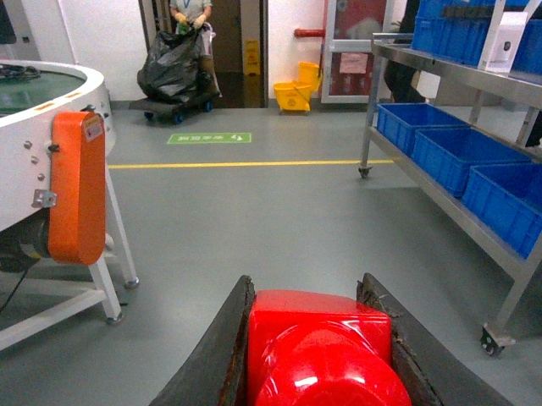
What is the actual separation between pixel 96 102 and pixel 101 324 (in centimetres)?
85.1

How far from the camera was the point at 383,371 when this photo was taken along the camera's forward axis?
0.207 feet

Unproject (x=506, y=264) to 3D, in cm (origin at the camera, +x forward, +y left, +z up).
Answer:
(112.7, -76.8, -17.7)

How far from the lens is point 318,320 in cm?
7.4

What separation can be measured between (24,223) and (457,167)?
154.5 centimetres

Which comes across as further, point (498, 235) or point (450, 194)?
point (450, 194)

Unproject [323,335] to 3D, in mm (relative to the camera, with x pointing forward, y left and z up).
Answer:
(70, -10, -26)

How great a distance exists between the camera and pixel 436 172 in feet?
5.167

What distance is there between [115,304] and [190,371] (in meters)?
1.447

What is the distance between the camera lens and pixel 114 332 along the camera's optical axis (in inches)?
51.79

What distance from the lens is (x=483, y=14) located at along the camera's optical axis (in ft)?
4.401

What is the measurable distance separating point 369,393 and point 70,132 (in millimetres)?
1073

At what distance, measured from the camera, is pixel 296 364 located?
6.3 centimetres

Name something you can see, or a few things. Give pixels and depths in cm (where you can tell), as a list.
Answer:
- red block [321, 347]: 6.6 cm
- grey floor [279, 220]

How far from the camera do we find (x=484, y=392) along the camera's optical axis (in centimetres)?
6.1

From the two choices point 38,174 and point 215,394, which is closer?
point 215,394

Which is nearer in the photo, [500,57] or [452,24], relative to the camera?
[500,57]

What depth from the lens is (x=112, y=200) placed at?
1332 millimetres
